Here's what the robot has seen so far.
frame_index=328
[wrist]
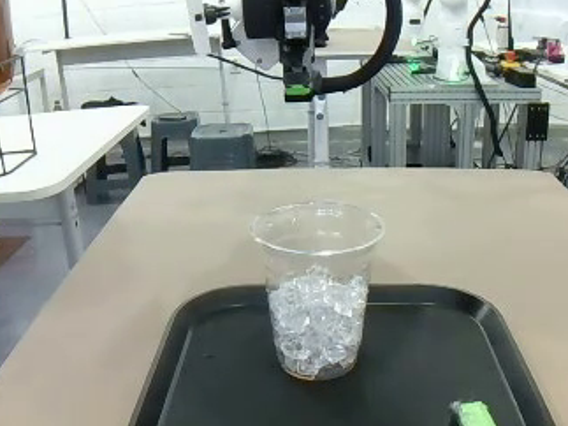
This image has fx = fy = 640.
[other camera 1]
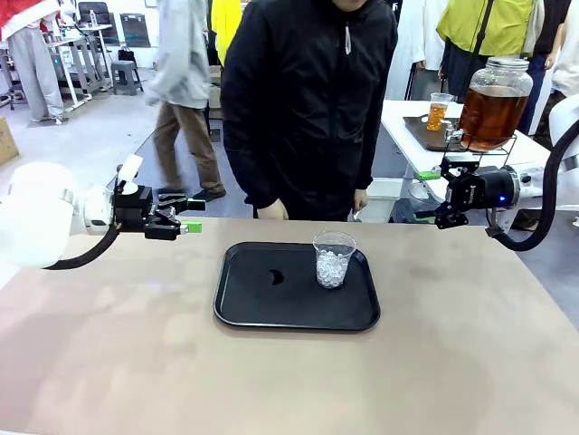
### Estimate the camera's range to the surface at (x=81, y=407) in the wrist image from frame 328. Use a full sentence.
The camera's distance to the surface at (x=81, y=407) in the wrist image from frame 328 comes out to 42 centimeters.

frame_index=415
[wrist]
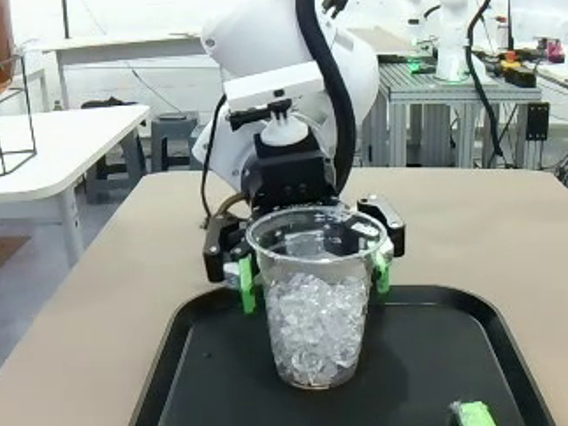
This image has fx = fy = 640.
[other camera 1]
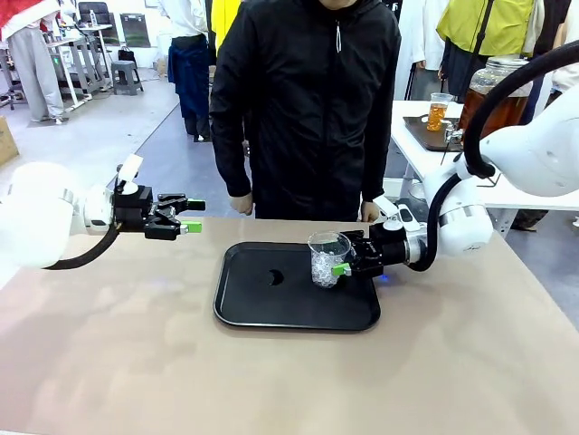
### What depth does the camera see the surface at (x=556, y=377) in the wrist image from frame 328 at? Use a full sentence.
The distance from the camera to the surface at (x=556, y=377) in the wrist image from frame 328 is 43 centimeters.

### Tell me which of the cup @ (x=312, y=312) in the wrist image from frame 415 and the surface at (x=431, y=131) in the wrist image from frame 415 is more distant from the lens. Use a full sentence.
Ranking the cup @ (x=312, y=312) in the wrist image from frame 415 and the surface at (x=431, y=131) in the wrist image from frame 415 by depth, the farther comes out as the surface at (x=431, y=131) in the wrist image from frame 415.

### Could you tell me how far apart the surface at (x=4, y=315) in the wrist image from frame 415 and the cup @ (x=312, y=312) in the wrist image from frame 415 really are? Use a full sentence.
The distance separating the surface at (x=4, y=315) in the wrist image from frame 415 and the cup @ (x=312, y=312) in the wrist image from frame 415 is roughly 223 centimeters.

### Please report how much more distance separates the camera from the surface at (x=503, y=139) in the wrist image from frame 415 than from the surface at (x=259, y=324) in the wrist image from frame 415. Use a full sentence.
Relative to the camera, the surface at (x=503, y=139) in the wrist image from frame 415 is deeper than the surface at (x=259, y=324) in the wrist image from frame 415 by 196 centimeters.

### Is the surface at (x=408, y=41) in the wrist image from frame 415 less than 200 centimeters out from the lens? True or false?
false

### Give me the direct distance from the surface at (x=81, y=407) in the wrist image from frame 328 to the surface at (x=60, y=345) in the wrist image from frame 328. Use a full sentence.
The Euclidean distance from the surface at (x=81, y=407) in the wrist image from frame 328 to the surface at (x=60, y=345) in the wrist image from frame 328 measures 9 centimeters.

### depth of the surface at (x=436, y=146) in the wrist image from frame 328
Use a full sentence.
From where the picture was taken, the surface at (x=436, y=146) in the wrist image from frame 328 is about 259 centimeters away.

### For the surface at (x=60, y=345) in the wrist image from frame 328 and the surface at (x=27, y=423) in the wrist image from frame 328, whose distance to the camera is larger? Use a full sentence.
Ranking the surface at (x=60, y=345) in the wrist image from frame 328 and the surface at (x=27, y=423) in the wrist image from frame 328 by depth, the farther comes out as the surface at (x=60, y=345) in the wrist image from frame 328.

